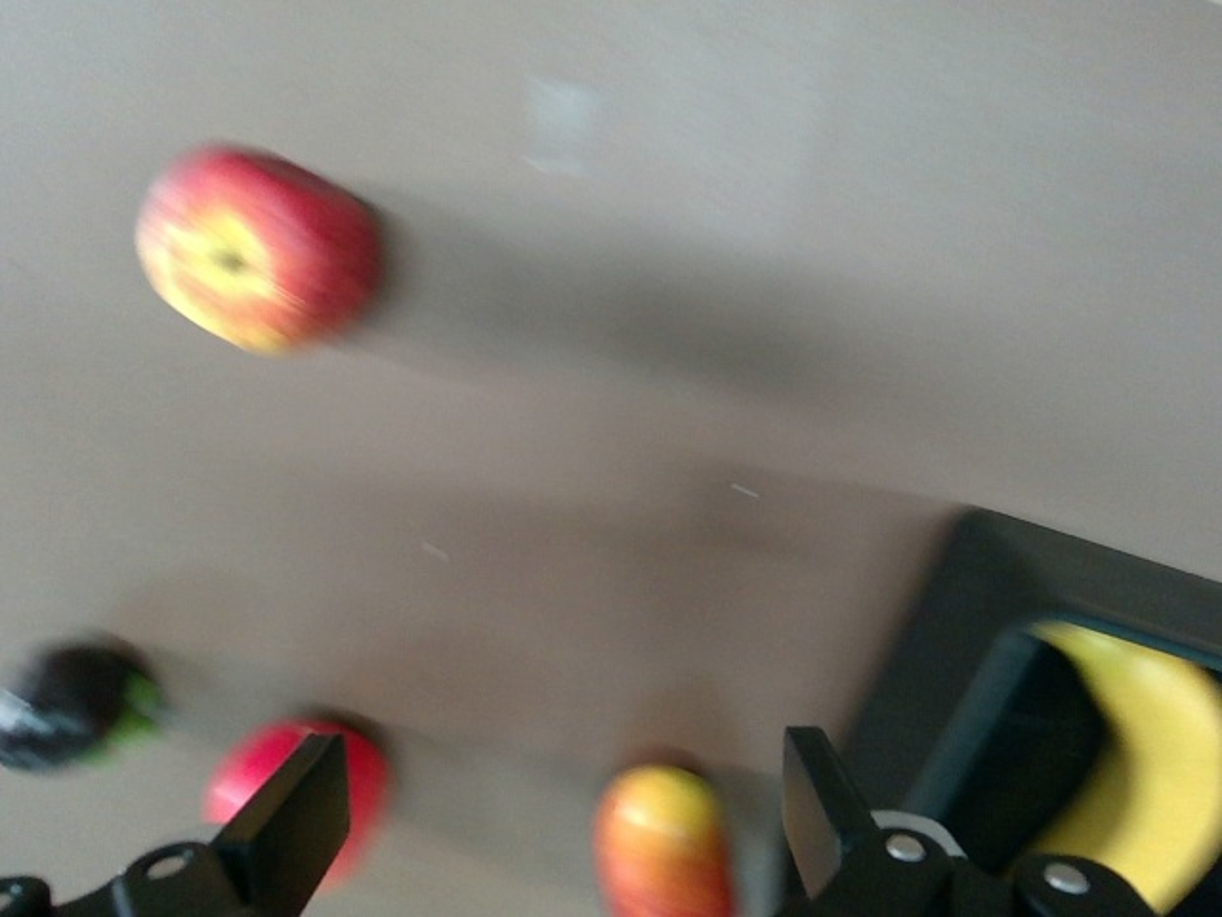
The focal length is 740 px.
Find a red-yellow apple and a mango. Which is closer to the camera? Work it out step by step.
Red-yellow apple: pixel (254, 249), depth ≈ 24.8 cm
Mango: pixel (661, 841), depth ≈ 33.2 cm
Compare the depths: 24.8 < 33.2
Closer to the camera: red-yellow apple
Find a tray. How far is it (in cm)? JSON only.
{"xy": [993, 631], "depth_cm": 23.0}
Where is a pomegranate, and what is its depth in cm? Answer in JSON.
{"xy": [367, 780], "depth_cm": 36.5}
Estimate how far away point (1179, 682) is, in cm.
28.4
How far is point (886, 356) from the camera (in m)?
0.286
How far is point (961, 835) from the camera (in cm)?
36.0
